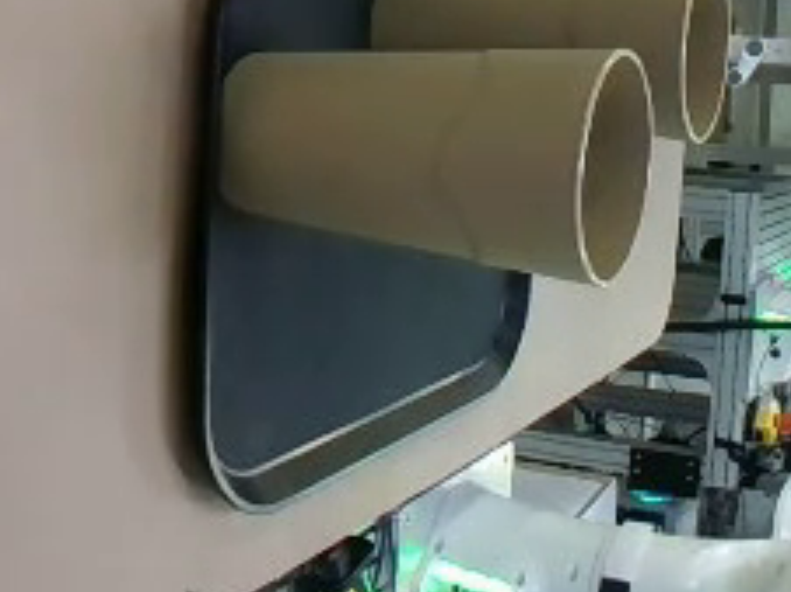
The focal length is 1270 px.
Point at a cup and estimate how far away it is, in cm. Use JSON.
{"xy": [509, 159], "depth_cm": 42.7}
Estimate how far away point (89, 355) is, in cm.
42.7
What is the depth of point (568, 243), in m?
0.426
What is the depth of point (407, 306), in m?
0.662
